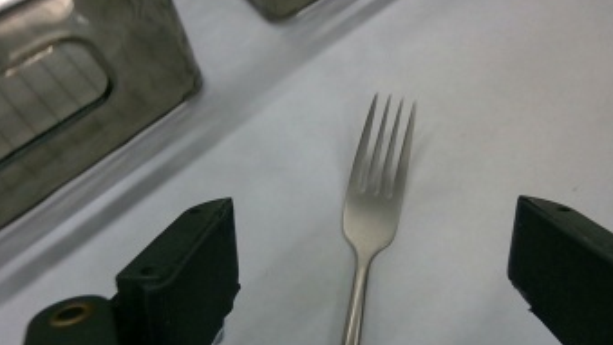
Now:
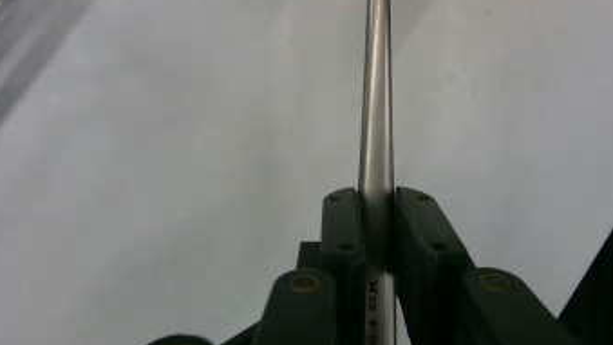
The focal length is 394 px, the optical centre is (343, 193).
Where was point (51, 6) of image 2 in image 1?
[220, 114]
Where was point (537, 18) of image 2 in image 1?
out of view
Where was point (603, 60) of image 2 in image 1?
out of view
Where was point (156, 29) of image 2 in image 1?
[295, 147]
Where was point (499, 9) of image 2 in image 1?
[584, 190]
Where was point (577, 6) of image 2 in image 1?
out of view
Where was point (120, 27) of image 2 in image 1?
[267, 140]
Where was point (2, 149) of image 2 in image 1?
[143, 214]
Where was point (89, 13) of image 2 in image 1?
[247, 125]
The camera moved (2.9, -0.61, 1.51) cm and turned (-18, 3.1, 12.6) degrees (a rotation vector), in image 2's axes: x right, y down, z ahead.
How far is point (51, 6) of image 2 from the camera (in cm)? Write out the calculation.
Same point in image 1: (220, 114)
Lens distortion: small
Without the rotation = (220, 114) rotated by (18, -3.1, -12.6) degrees = (150, 7)
Disparity in x = 150 - 51 = 99 px
Pixels from centre = 150 - 343 = -193 px
Depth = (focal length * move right - pixels from centre * move ahead) / disparity = (394 * 2.9 - (-193) * 1.51) / 99 = (1142.6 - (-291.43)) / 99 = 1434.03 / 99 = 14.5 cm
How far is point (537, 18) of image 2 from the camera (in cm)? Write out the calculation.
Same point in image 1: out of view, so can't triangulate
Depth by eye ~ 15.7 cm
